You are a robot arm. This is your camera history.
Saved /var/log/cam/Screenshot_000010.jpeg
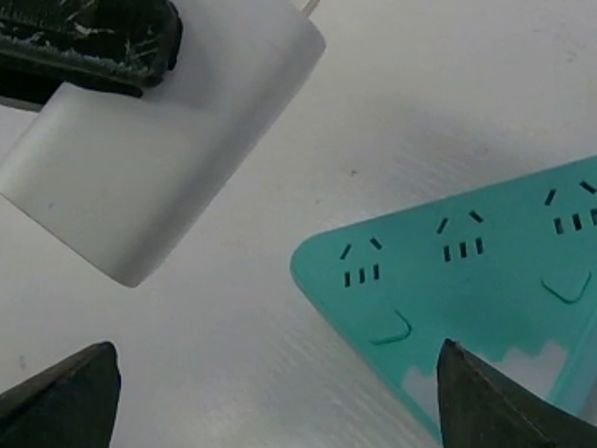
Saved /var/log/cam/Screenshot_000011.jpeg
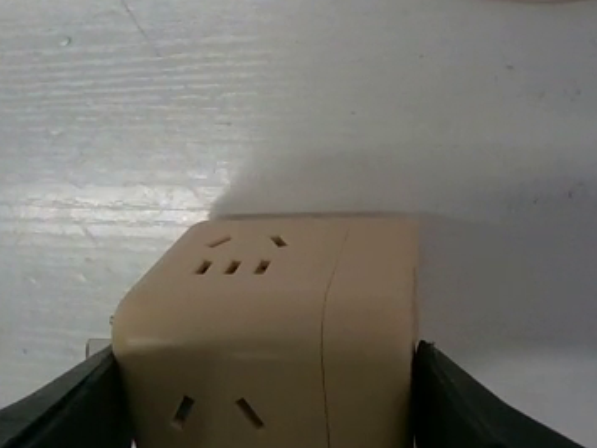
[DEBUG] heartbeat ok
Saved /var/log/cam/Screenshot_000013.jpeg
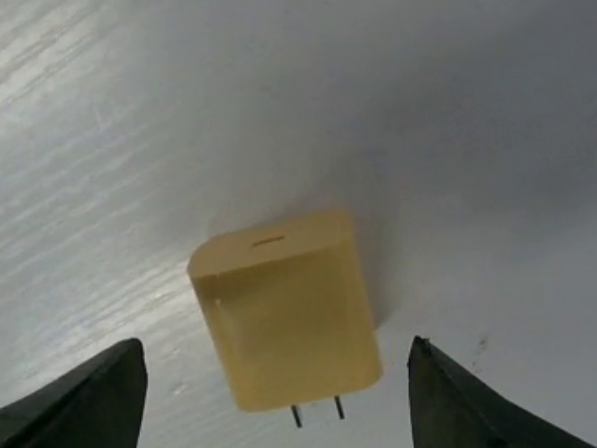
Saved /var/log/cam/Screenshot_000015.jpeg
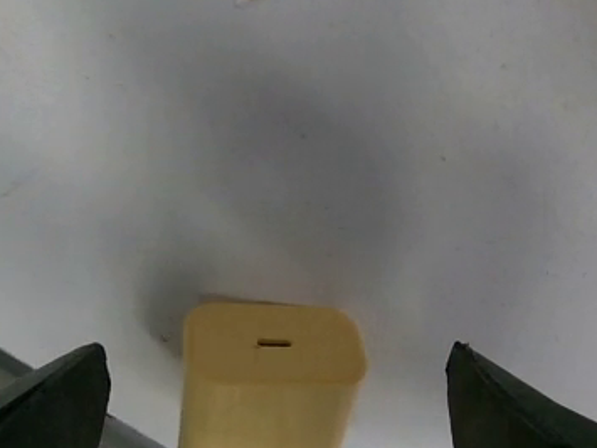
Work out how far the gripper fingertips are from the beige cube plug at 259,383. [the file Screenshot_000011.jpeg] The fingertips are 1.0 inches from the beige cube plug at 259,383.
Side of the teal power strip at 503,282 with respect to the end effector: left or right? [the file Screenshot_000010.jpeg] Looks like right.
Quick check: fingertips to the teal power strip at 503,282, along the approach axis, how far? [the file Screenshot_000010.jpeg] Something like 2.8 inches.
